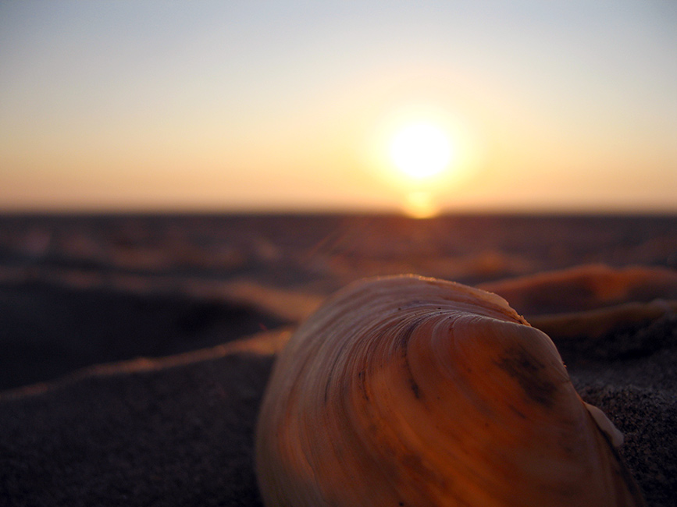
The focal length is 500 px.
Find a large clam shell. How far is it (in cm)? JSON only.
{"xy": [430, 407], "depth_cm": 8.0}
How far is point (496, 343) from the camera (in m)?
0.084
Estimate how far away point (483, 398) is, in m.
0.079
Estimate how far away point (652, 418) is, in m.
0.097
